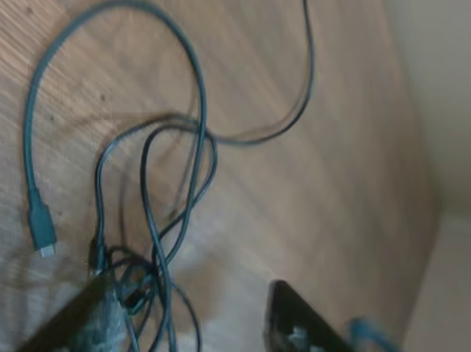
[request] Must the jaws be moved left so they line up with the small plug near (40, 219)?
[reply] yes
[request] How far forward of the tool tip is the small plug near (40, 219), along the tool axis (millimeters)? No need to be exact. Write numbers in words.
[reply] one hundred thirty millimetres
